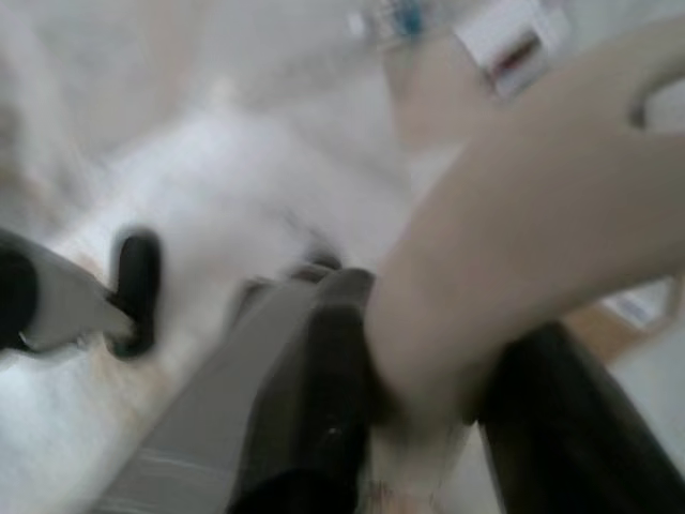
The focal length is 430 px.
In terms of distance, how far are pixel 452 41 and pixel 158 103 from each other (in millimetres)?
439

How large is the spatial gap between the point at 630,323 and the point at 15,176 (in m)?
0.915

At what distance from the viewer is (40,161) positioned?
0.644 metres

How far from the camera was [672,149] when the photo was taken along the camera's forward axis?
0.210 feet

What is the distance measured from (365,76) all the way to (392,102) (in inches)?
2.12

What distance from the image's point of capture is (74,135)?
0.640 metres

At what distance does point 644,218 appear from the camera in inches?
2.57

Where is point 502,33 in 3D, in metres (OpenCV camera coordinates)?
(0.220, -0.297, 0.588)

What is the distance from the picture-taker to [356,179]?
0.640 metres

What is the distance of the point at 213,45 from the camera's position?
62.9cm

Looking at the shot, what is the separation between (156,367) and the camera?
66.0 cm

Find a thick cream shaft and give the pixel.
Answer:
(535, 225)

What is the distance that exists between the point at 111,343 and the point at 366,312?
2.228 ft

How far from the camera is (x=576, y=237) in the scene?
7.0 cm

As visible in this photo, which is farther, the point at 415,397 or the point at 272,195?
the point at 272,195

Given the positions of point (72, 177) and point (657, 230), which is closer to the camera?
point (657, 230)

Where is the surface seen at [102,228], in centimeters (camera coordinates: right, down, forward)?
(-36.4, -3.3, 65.0)
